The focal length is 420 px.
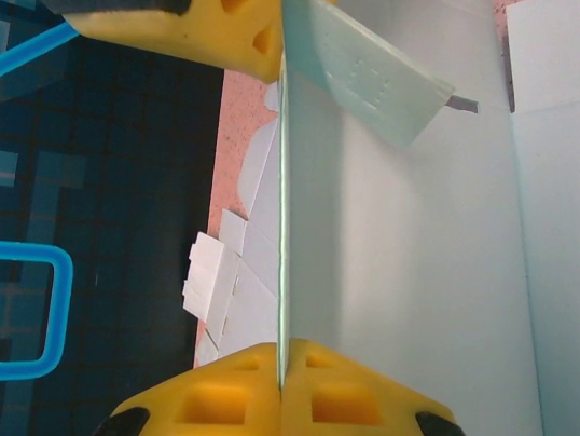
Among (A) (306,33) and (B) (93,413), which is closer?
(A) (306,33)

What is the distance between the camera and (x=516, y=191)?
6.86 inches

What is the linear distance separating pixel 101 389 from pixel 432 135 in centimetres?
43.9

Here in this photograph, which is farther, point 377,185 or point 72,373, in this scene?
point 72,373

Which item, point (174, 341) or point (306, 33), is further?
point (174, 341)

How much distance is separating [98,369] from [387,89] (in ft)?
1.49

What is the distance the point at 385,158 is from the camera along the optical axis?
0.14 metres

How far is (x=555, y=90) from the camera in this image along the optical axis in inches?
6.72

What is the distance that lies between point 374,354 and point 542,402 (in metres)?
0.09

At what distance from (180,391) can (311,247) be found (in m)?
0.06

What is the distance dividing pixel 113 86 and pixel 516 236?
431mm

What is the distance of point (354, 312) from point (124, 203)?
1.282 ft

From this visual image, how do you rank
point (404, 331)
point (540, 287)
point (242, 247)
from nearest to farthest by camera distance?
point (404, 331) < point (540, 287) < point (242, 247)

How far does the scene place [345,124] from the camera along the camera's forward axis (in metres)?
0.14

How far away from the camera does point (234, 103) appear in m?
0.48

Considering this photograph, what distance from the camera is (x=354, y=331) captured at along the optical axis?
12.5 cm

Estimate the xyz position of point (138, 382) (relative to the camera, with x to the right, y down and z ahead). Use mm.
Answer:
(-168, 183, 462)

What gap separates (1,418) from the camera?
15.65 inches

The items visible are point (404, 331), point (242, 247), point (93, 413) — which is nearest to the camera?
point (404, 331)

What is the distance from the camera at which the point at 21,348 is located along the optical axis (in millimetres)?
407

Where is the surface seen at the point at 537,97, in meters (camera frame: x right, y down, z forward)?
(0.103, -0.050, 0.176)

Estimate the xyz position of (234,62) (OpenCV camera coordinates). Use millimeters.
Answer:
(-10, -27, 71)

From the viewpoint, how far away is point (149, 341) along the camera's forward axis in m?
0.47
